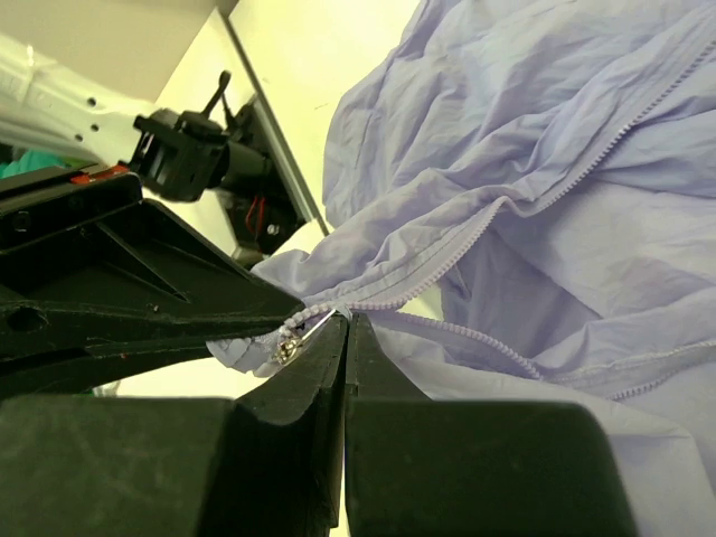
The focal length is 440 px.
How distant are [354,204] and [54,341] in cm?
26.1

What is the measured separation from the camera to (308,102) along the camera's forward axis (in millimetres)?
504

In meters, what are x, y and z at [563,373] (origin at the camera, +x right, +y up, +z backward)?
(0.126, -0.069, -0.281)

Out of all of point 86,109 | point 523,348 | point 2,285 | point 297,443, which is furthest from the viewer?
point 86,109

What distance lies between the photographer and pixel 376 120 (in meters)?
0.35

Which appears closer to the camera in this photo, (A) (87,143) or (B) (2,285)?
(B) (2,285)

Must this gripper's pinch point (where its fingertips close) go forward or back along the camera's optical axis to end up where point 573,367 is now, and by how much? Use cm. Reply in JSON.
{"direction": "forward", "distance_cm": 13.1}

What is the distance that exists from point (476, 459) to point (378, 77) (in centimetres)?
34.8

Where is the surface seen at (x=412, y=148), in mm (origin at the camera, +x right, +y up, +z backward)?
(33, 88, -331)

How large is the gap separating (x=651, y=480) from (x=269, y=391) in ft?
0.90

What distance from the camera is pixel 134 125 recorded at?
39.6cm

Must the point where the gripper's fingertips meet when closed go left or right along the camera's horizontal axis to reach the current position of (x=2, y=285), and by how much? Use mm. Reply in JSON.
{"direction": "left", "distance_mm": 104}

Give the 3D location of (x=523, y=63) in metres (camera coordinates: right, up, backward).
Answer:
(0.110, 0.143, -0.308)

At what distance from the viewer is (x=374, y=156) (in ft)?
1.17

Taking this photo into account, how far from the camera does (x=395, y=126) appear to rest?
336 millimetres

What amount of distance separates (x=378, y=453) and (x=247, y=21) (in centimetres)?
68.5

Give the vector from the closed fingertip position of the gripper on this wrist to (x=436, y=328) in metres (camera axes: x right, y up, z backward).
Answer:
(0.033, -0.006, -0.022)

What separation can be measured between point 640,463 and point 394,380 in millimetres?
255

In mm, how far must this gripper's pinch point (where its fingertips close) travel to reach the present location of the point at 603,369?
201

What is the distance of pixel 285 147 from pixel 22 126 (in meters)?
0.25

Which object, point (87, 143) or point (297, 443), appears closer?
point (297, 443)

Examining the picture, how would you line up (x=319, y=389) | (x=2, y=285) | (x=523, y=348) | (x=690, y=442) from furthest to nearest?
(x=523, y=348)
(x=690, y=442)
(x=2, y=285)
(x=319, y=389)

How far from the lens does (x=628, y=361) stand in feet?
0.88

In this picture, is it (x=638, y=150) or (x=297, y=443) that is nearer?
(x=297, y=443)

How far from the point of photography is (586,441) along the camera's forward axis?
0.03 m

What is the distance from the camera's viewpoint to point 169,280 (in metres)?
0.15

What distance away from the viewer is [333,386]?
86mm
